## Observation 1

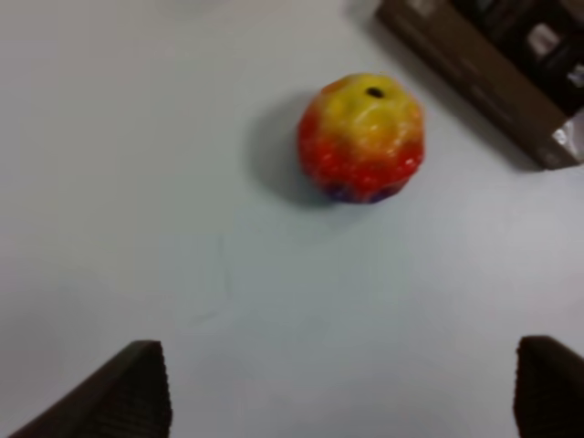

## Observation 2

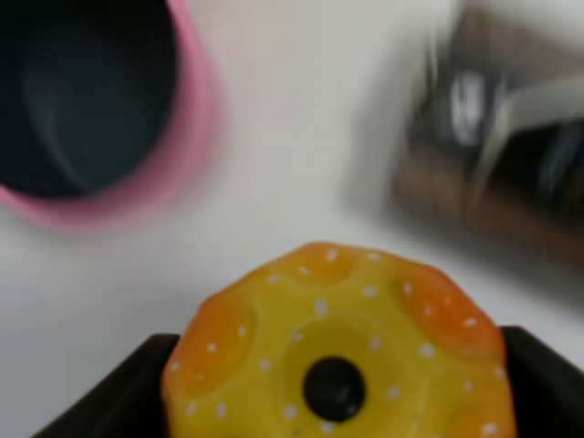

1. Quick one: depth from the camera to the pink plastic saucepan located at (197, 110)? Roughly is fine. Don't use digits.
Twenty-one centimetres.
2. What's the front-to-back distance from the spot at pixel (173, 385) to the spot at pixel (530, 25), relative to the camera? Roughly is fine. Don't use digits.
Thirteen centimetres.
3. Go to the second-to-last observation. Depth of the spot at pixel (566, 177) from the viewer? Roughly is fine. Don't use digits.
Thirty-five centimetres.
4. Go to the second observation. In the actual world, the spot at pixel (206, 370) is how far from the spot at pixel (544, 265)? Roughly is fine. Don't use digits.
Sixteen centimetres.
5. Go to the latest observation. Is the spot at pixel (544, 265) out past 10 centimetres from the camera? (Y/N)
Y.
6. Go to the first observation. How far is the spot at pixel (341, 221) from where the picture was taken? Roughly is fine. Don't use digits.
Thirty-two centimetres.
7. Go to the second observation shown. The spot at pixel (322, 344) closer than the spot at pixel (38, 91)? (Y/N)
Y.
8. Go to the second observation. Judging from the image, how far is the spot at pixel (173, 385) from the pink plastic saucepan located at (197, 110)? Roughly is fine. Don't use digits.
Fifteen centimetres.
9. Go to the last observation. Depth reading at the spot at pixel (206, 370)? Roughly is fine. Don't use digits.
Eight centimetres.
